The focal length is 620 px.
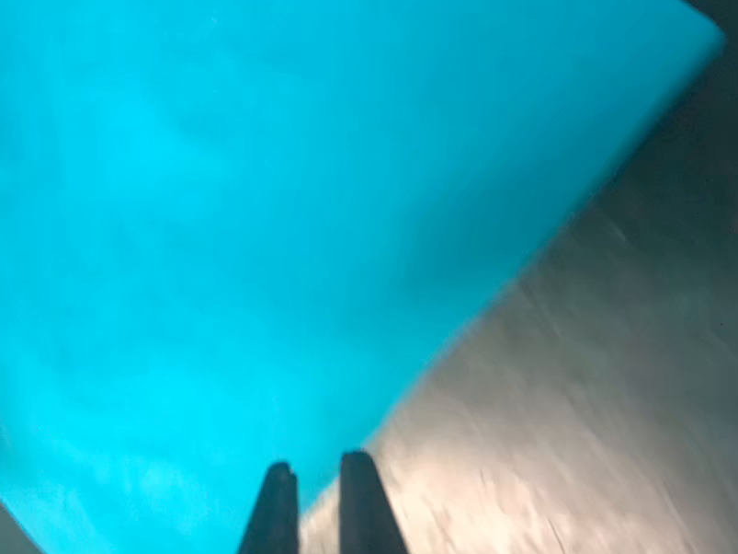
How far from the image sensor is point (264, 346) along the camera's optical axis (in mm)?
158

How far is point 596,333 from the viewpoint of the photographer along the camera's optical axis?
158 millimetres

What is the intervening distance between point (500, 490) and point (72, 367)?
120mm

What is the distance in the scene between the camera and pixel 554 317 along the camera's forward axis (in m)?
0.16

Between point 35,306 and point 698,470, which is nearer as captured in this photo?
point 698,470

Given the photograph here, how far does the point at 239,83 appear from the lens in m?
0.14

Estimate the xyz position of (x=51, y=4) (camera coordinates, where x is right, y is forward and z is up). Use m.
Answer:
(-0.089, 0.155, 0.071)

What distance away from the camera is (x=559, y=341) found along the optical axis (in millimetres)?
161

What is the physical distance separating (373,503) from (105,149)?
0.384 ft

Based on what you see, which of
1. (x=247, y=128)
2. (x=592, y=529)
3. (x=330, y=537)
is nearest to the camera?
(x=247, y=128)

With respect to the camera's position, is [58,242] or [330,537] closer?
[58,242]

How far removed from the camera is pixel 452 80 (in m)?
0.13

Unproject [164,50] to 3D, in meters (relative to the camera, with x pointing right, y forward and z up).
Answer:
(-0.052, 0.146, 0.054)

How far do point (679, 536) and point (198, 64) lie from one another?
0.499 feet

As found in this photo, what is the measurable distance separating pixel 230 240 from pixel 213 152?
21 millimetres

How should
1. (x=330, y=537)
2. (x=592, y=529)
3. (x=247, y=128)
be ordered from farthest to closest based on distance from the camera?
(x=330, y=537) > (x=592, y=529) > (x=247, y=128)

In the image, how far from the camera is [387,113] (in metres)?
0.13

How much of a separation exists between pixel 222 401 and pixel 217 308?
0.02m

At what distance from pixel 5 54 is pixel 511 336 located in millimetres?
161

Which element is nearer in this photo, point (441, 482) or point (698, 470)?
point (698, 470)

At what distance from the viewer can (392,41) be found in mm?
130

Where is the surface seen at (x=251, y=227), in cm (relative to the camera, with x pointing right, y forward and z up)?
(-2.9, 15.0, 1.2)

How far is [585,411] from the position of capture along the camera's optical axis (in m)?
0.16
